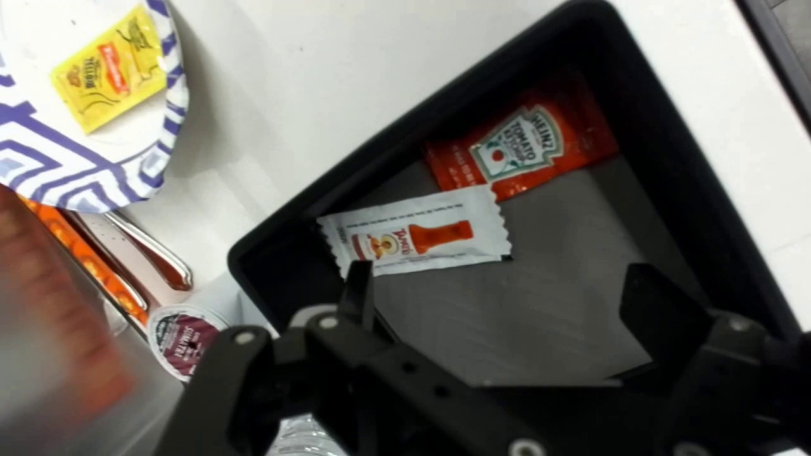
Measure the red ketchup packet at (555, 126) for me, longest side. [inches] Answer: approx. 3 inches
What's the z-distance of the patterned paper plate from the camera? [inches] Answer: approx. 9 inches
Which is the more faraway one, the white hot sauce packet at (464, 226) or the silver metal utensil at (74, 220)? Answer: the silver metal utensil
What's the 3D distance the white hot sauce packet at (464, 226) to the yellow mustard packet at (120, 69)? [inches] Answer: approx. 7 inches
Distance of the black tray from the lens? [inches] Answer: approx. 9 inches
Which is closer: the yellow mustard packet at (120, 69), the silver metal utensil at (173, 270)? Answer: the yellow mustard packet
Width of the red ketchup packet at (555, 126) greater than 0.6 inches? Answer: yes
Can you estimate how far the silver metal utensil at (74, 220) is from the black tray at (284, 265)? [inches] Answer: approx. 5 inches
